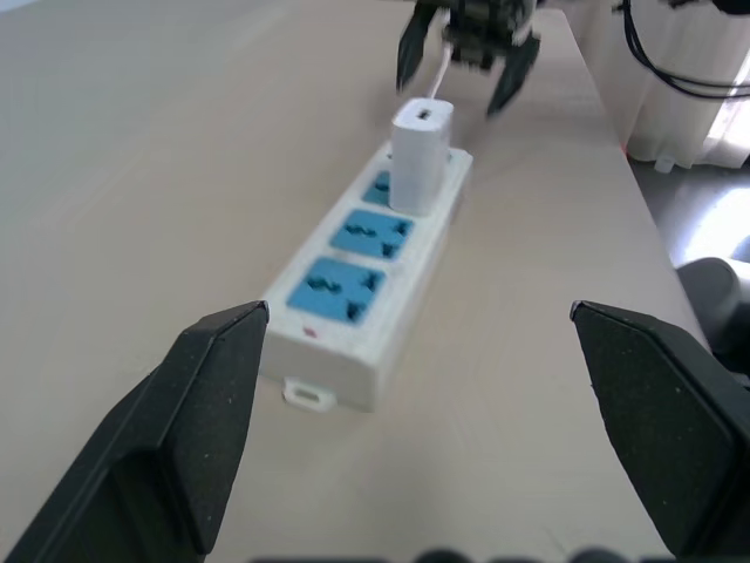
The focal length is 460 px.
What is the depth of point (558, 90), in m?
0.432
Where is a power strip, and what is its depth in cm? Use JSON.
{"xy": [366, 271], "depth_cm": 19.8}
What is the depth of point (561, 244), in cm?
26.7
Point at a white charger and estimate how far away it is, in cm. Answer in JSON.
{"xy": [421, 155], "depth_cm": 21.1}
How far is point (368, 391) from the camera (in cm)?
17.8
